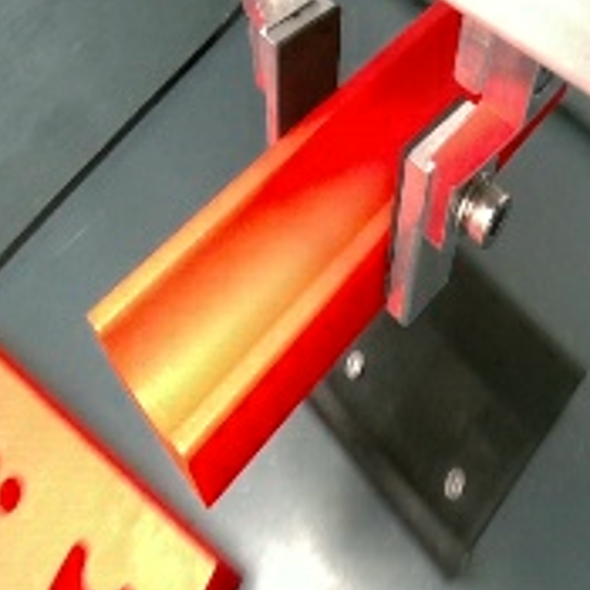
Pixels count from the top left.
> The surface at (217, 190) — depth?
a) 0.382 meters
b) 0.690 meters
a
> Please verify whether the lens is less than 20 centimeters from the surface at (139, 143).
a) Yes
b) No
b
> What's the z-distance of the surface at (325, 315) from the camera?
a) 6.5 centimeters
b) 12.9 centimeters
b
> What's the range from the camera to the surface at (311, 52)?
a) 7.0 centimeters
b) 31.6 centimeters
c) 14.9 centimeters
c
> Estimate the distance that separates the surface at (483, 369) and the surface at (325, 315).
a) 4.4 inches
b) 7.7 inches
b
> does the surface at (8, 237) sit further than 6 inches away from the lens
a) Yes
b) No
a
